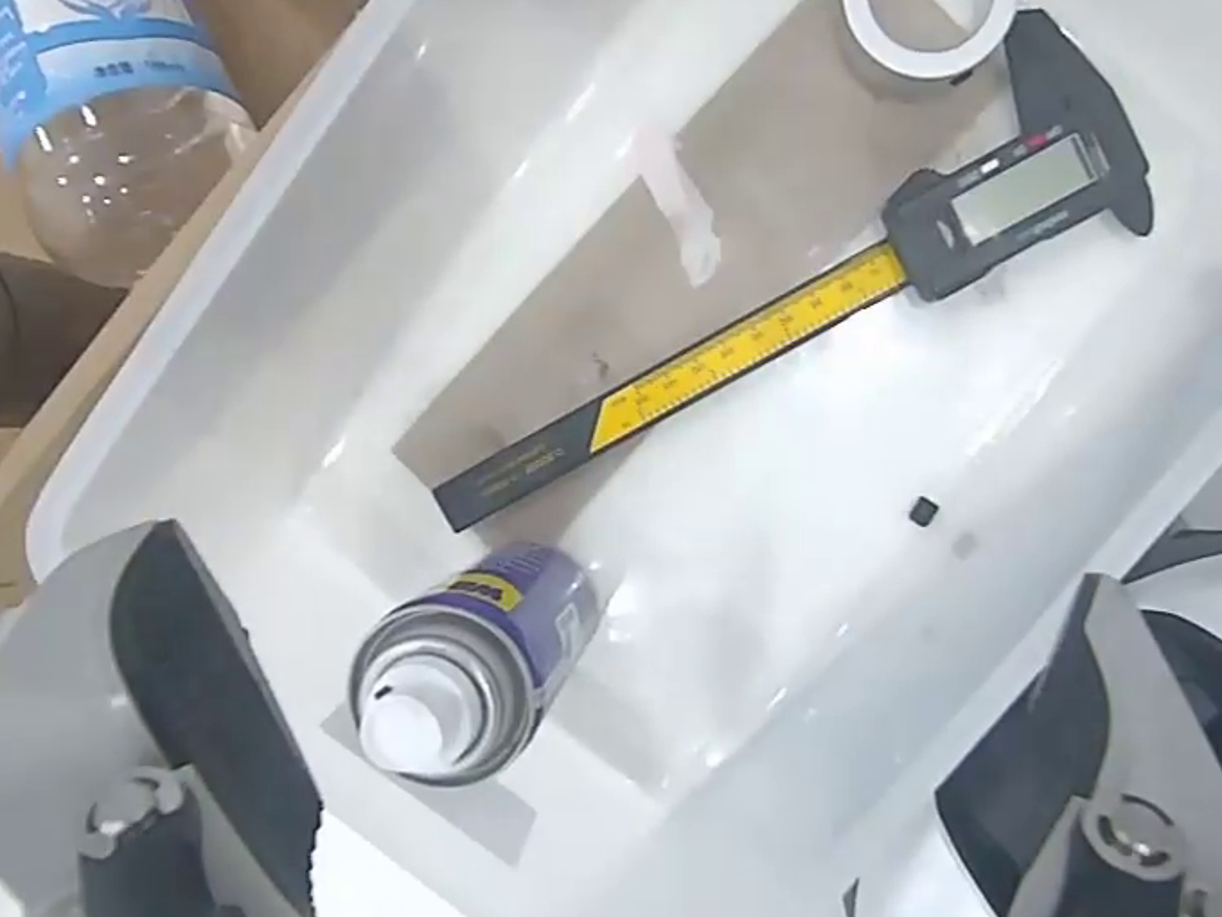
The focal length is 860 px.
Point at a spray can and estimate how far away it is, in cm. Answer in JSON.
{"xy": [468, 673], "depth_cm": 18.0}
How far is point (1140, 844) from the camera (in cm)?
8.3
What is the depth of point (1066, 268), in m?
0.258
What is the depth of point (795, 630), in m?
0.277
